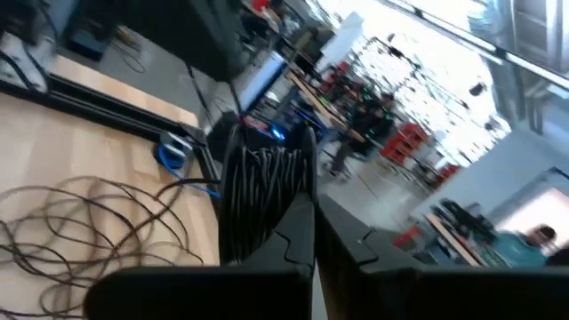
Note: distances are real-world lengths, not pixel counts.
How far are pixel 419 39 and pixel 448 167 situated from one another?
6.559 ft

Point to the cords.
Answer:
(265, 190)

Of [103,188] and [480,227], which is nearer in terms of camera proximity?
[103,188]

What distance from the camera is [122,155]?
46.8 centimetres

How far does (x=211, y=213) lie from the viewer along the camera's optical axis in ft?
1.669

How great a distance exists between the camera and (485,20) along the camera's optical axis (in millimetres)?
3423

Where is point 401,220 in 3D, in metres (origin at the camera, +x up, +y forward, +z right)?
(-1.002, 4.592, 1.894)

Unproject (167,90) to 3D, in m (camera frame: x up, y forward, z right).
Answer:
(0.630, 2.636, -1.070)

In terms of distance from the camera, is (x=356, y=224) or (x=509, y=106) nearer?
(x=356, y=224)

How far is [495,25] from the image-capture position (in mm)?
3356

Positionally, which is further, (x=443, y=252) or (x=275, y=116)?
(x=275, y=116)

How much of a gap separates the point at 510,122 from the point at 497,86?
1.857ft

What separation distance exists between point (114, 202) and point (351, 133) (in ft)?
10.030

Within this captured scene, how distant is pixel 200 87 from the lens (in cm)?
324.8

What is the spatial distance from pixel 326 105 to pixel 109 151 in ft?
10.161

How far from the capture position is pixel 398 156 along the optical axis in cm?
469.5

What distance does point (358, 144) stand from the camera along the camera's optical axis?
3.699 metres

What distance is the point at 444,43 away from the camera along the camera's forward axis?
4088 millimetres
